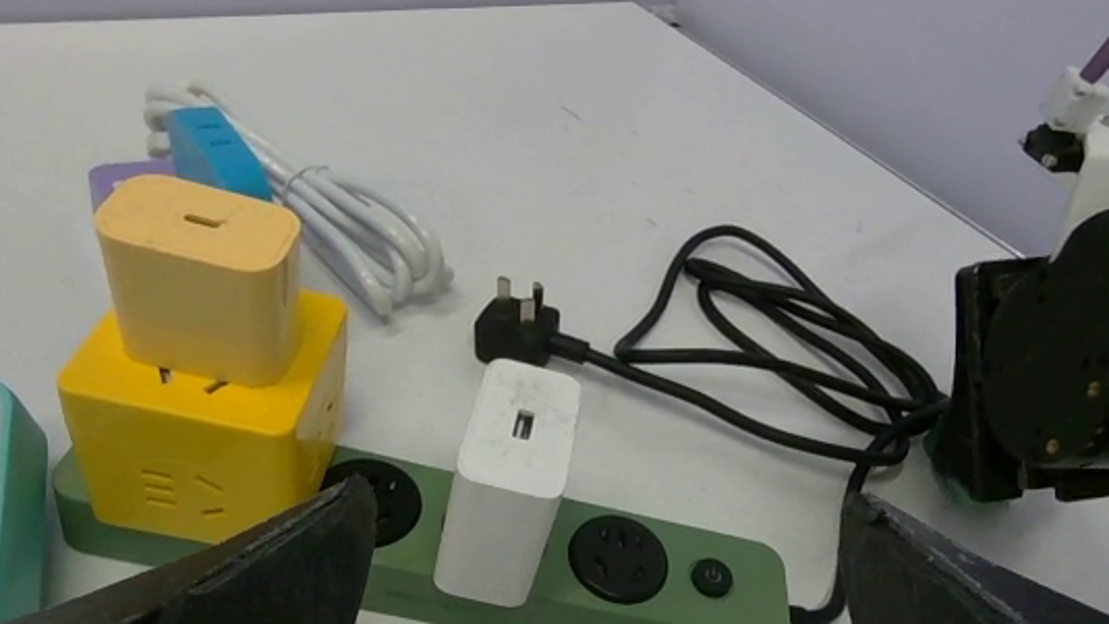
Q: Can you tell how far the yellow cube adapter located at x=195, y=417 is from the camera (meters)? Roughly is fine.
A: 0.21 m
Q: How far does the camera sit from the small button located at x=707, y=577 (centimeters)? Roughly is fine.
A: 29 cm
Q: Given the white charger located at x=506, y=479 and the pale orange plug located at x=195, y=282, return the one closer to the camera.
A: the pale orange plug
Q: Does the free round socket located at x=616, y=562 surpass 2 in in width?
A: no
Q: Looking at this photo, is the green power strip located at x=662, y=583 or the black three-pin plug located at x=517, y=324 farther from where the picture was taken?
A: the black three-pin plug
